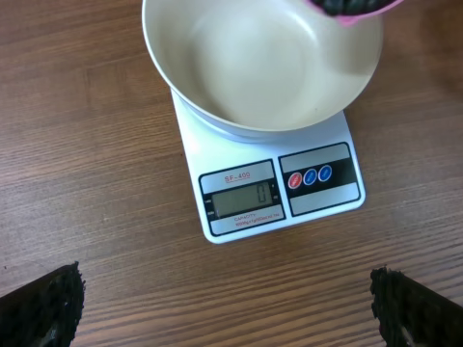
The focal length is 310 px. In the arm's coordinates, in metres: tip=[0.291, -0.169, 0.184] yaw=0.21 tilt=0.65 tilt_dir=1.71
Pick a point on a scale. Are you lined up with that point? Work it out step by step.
Scale: at (274, 184)
Where the gripper would land if lowered straight down: (221, 252)
Error right in the image ≈ 0.045 m
Error up in the image ≈ 0.061 m
Image right, in the arm's axes = (cos(yaw), sin(yaw)) = (cos(0.21), sin(0.21)) = (0.978, 0.208)
Image up, in the arm's axes = (-sin(yaw), cos(yaw)) = (-0.208, 0.978)
Move = error right × image right + error up × image up = 0.045 × (0.978, 0.208) + 0.061 × (-0.208, 0.978) = (0.031, 0.069) m
Goal = tip + move = (0.291, -0.169) + (0.031, 0.069) = (0.322, -0.100) m
Distance to move = √(0.031² + 0.069²) = 0.076 m
Lined up (within 0.02 m)? 0.076 ≥ 0.02, so no
